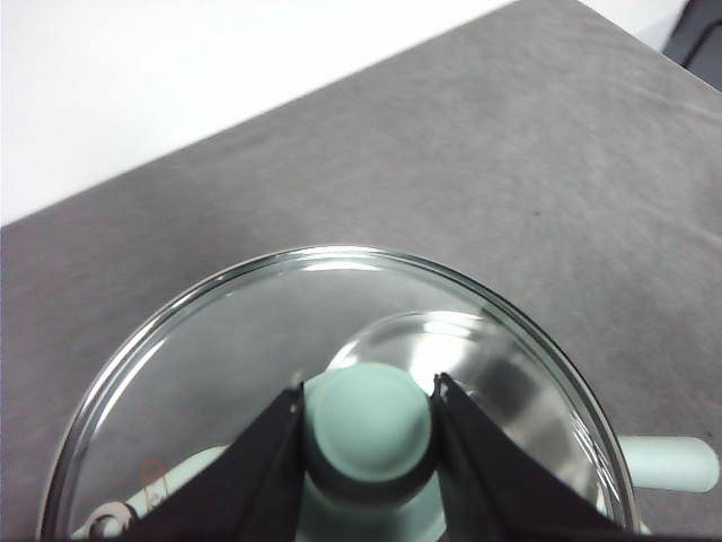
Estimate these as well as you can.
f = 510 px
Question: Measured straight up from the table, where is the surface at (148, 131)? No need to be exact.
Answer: 4 centimetres

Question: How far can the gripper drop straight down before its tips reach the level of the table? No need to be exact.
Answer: 30 centimetres

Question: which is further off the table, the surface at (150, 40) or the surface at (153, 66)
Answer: The surface at (150, 40)

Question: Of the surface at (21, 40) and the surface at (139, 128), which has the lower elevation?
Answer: The surface at (139, 128)

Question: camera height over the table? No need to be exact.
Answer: 42 centimetres

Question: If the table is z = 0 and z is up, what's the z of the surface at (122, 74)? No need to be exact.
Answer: 11 centimetres

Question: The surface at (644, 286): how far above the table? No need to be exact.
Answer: 0 centimetres

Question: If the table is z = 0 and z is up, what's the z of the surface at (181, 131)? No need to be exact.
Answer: 2 centimetres

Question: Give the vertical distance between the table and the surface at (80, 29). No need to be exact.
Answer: 16 centimetres

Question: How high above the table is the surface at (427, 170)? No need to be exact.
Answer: 0 centimetres

